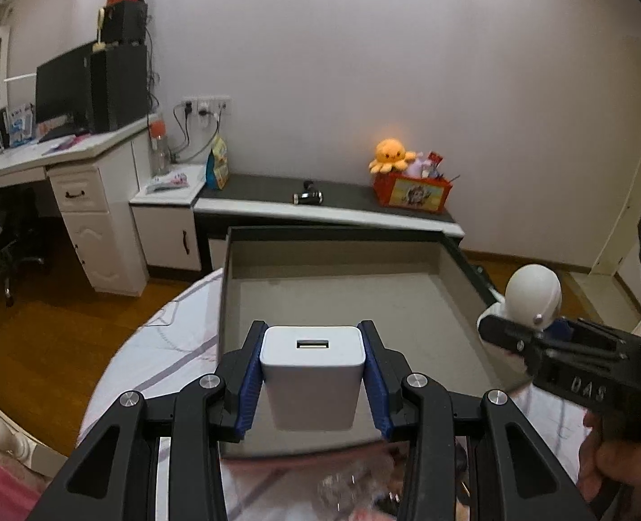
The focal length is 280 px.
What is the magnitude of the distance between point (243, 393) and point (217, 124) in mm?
1313

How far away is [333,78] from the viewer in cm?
103.6

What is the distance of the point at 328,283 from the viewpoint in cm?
32.2

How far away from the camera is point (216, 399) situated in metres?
0.068

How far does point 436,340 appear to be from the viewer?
0.275m

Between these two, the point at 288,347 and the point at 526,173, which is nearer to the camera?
the point at 288,347

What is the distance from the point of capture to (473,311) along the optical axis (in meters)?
0.288

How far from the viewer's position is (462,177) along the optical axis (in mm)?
1355

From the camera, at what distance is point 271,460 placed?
129 mm

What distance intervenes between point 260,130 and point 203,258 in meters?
0.644

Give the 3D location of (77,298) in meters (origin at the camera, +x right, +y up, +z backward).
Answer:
(-1.217, -0.201, -0.982)

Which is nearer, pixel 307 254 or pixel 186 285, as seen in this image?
pixel 307 254

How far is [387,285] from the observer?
33.5cm

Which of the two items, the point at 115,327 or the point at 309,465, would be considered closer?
the point at 309,465

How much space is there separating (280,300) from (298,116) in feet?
3.616

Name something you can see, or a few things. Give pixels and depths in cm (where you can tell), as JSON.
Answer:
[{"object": "desk", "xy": [69, 159]}, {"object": "white USB charger block", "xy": [313, 379], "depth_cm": 9.1}, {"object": "open pink box", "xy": [353, 303], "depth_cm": 30.4}]

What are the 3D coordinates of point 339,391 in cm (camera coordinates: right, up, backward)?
(0.7, -4.8, -9.5)

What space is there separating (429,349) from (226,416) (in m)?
0.252
